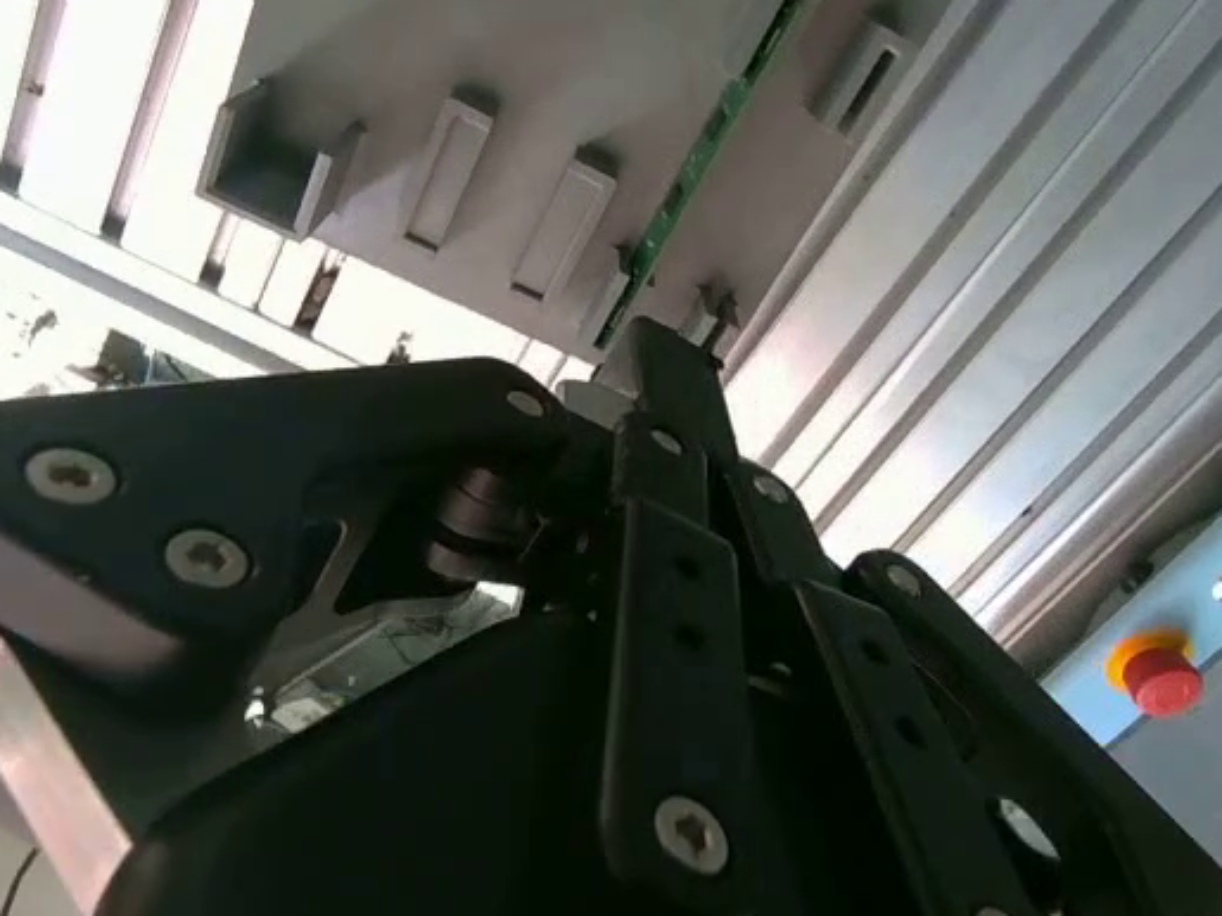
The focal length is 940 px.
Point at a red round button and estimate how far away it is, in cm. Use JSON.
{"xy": [1161, 677], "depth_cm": 39.0}
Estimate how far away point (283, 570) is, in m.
0.078
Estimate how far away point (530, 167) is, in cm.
33.6
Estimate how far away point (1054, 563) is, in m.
0.433
